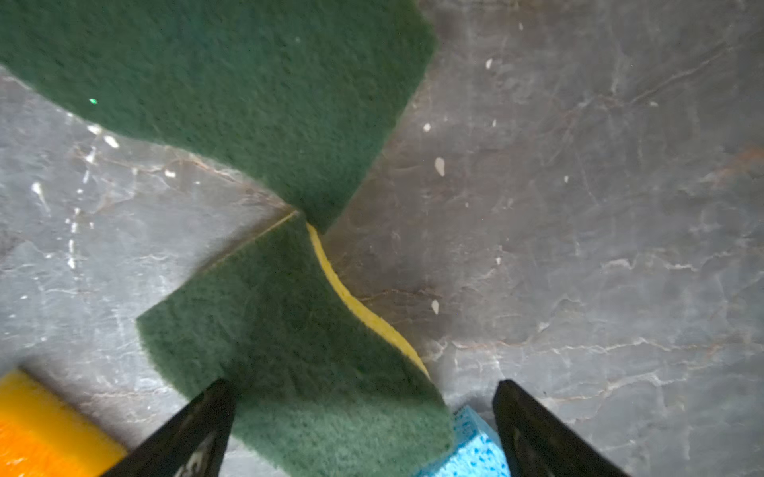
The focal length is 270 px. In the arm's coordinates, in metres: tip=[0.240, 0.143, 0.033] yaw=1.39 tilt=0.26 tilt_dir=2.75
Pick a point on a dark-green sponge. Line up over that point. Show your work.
Dark-green sponge: at (277, 86)
Where the gripper would land: (359, 345)
Gap right in the picture ≈ -0.023 m
Gap up in the picture ≈ 0.092 m
Picture right, in the arm's axes = (cos(yaw), sin(yaw)) = (cos(1.39), sin(1.39)) = (0.180, 0.984)
Picture up, in the arm's axes = (-sin(yaw), cos(yaw)) = (-0.984, 0.180)
Move = gap right × picture right + gap up × picture up = -0.023 × (0.180, 0.984) + 0.092 × (-0.984, 0.180) = (-0.095, -0.006) m
New position = tip + move = (0.240, 0.143) + (-0.095, -0.006) = (0.145, 0.137) m
Length of the move = √((-0.095)² + (-0.006)²) = 0.095 m
Already lined up (within 0.02 m)? 0.095 ≥ 0.02, so no
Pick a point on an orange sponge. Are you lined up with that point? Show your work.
Orange sponge: at (51, 443)
Where the gripper would land: (359, 345)
Gap right in the picture ≈ -0.119 m
Gap up in the picture ≈ -0.025 m
Picture right, in the arm's axes = (cos(yaw), sin(yaw)) = (cos(1.39), sin(1.39)) = (0.180, 0.984)
Picture up, in the arm's axes = (-sin(yaw), cos(yaw)) = (-0.984, 0.180)
Move = gap right × picture right + gap up × picture up = -0.119 × (0.180, 0.984) + (-0.025) × (-0.984, 0.180) = (0.003, -0.122) m
New position = tip + move = (0.240, 0.143) + (0.003, -0.122) = (0.243, 0.021) m
Length of the move = √(0.003² + (-0.122)²) = 0.122 m
Lined up (within 0.02 m)? 0.122 ≥ 0.02, so no
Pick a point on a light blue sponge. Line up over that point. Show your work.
Light blue sponge: at (478, 459)
Where the gripper would land: (359, 345)
Gap right in the picture ≈ 0.052 m
Gap up in the picture ≈ -0.047 m
Picture right, in the arm's axes = (cos(yaw), sin(yaw)) = (cos(1.39), sin(1.39)) = (0.180, 0.984)
Picture up, in the arm's axes = (-sin(yaw), cos(yaw)) = (-0.984, 0.180)
Move = gap right × picture right + gap up × picture up = 0.052 × (0.180, 0.984) + (-0.047) × (-0.984, 0.180) = (0.056, 0.043) m
New position = tip + move = (0.240, 0.143) + (0.056, 0.043) = (0.296, 0.186) m
Length of the move = √(0.056² + 0.043²) = 0.071 m
Already lined up (within 0.02 m)? 0.071 ≥ 0.02, so no
